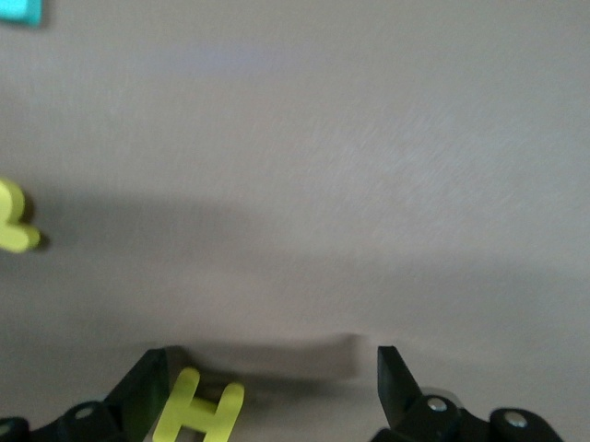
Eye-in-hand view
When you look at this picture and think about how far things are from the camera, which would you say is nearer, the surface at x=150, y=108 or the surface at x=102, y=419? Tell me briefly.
The surface at x=102, y=419 is closest.
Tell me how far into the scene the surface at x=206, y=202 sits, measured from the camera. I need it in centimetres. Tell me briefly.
It's roughly 15.0 centimetres from the lens.
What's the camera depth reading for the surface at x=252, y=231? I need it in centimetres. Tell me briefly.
Roughly 15.3 centimetres.
